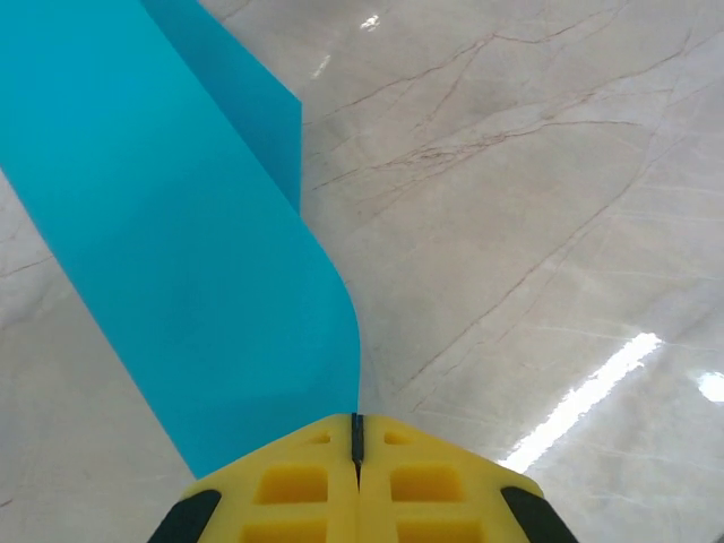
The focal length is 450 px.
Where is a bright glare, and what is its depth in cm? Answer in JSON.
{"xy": [579, 401], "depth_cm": 13.8}
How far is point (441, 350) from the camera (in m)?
0.14
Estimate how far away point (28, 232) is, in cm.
15.7
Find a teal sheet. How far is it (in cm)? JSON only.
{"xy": [149, 138], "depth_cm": 11.7}
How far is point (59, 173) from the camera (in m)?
0.12
